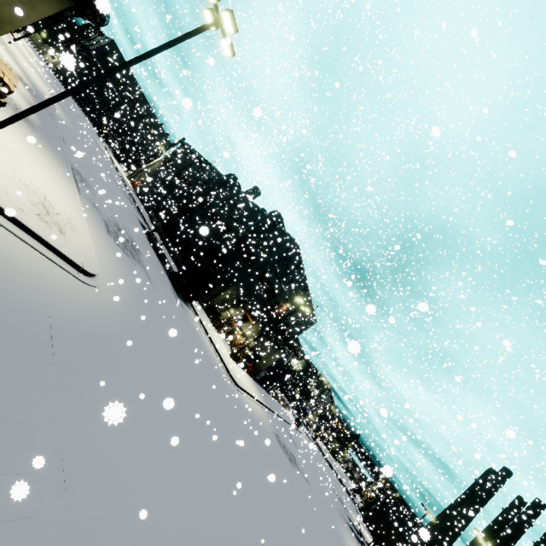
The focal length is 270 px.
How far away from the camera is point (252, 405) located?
80.6 feet

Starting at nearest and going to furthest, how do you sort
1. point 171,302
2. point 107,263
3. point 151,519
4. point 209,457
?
point 151,519, point 209,457, point 107,263, point 171,302

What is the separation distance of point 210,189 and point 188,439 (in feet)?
137

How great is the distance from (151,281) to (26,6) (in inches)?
584

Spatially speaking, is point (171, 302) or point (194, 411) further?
point (171, 302)

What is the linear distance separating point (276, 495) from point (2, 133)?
20.9m

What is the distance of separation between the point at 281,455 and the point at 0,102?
26.7 meters

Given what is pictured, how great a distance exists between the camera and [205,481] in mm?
8703

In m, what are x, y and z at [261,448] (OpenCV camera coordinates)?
(-0.76, 11.51, 17.92)

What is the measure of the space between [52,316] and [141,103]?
8476 centimetres

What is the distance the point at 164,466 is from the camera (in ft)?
23.8

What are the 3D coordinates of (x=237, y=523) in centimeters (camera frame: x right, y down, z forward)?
(-115, 816, 890)

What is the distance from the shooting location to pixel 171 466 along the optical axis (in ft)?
24.9

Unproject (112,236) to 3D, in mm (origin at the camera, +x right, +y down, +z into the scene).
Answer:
(-10226, -2306, 17359)

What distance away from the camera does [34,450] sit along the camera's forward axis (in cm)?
443

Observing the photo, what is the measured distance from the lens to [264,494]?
507 inches

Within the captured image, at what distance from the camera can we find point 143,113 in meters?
73.6

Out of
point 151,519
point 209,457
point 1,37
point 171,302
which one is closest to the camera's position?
point 151,519

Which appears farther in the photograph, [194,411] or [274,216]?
[274,216]

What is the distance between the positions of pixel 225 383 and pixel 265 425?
24.4 feet

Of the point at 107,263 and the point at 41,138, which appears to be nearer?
the point at 107,263

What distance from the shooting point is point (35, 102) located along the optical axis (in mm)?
20500

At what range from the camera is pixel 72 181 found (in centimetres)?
1590
